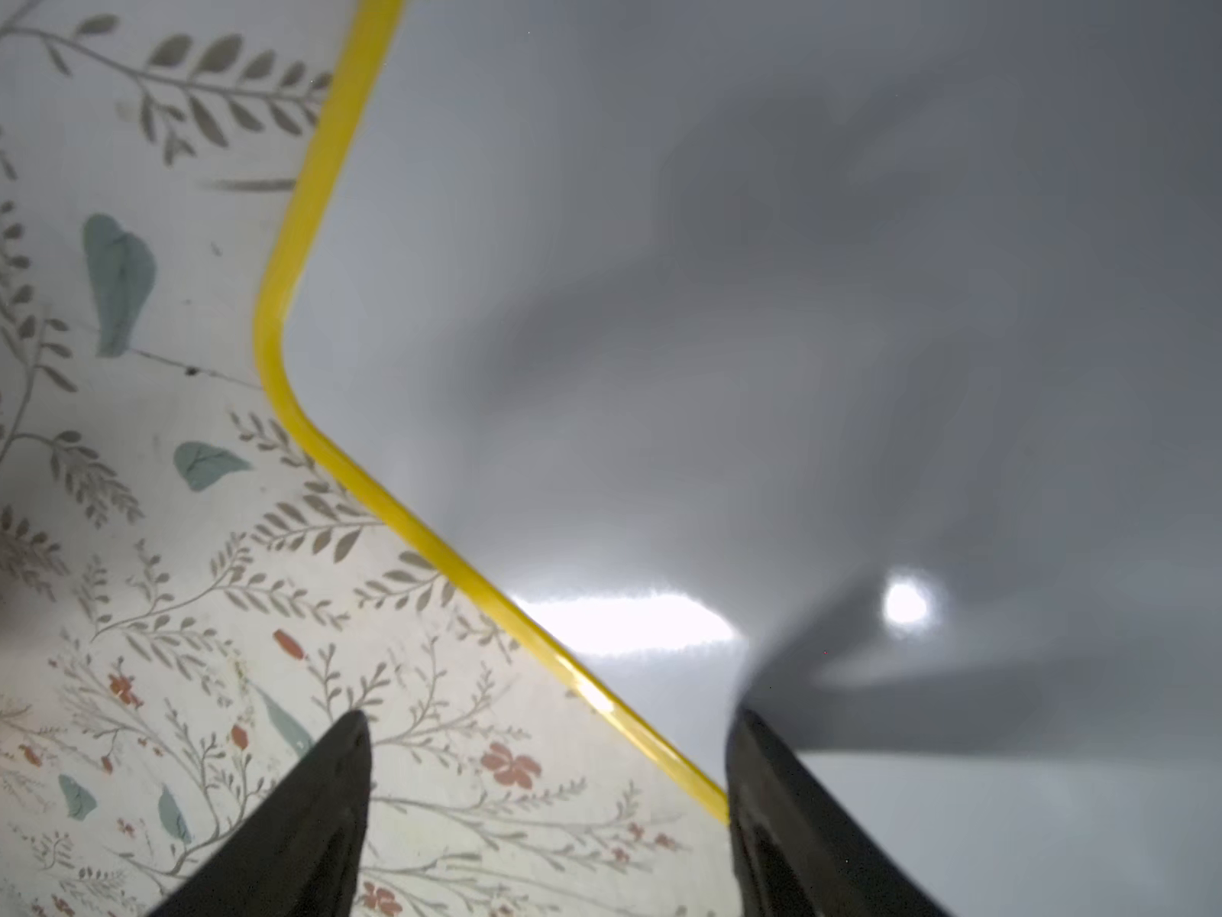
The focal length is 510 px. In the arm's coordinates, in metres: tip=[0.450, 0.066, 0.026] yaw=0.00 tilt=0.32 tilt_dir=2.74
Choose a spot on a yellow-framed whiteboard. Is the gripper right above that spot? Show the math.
Yellow-framed whiteboard: pixel (796, 317)
Where the gripper would land: (578, 682)
Gap right in the picture: about 0.031 m
Gap up in the picture: about 0.072 m
Picture right, in the arm's axes = (cos(yaw), sin(yaw)) = (cos(0.00), sin(0.00)) = (1.000, 0.000)
Picture up, in the arm's axes = (-sin(yaw), cos(yaw)) = (0.000, 1.000)
Move = gap right * picture right + gap up * picture up = 0.031 * (1.000, 0.000) + 0.072 * (0.000, 1.000) = (0.031, 0.072) m
New position = tip + move = (0.450, 0.066) + (0.031, 0.072) = (0.481, 0.138) m
Length of the move = sqrt(0.031^2 + 0.072^2) = 0.078 m
Lined up (within 0.02 m)? 0.078 >= 0.02, so no
